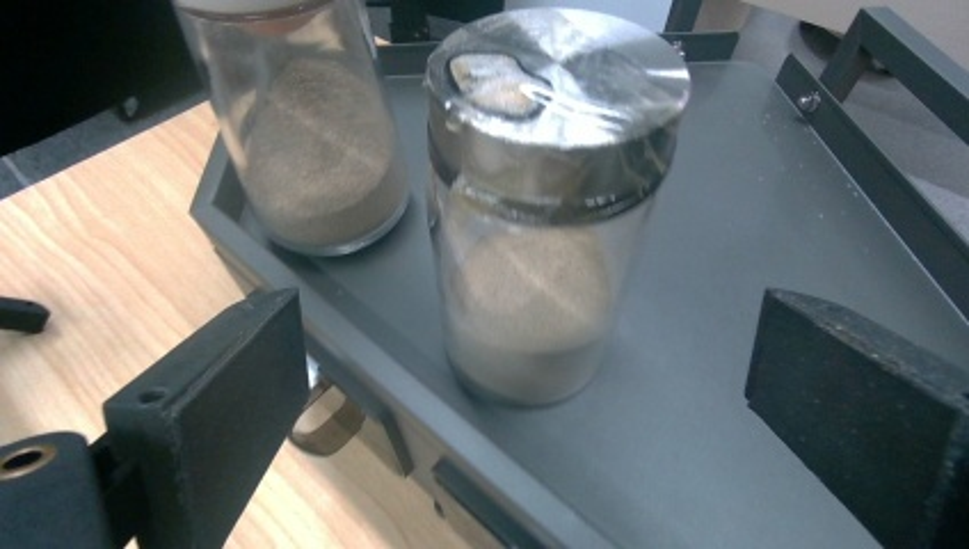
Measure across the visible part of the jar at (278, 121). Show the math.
Real size ≈ 5.6 cm
Edges: (222, 137), (381, 94)
Apparent size = √((381 - 222)² + (137 - 94)²) = 165 px
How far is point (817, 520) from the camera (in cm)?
14.1
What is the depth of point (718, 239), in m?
0.213
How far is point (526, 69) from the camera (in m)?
0.106
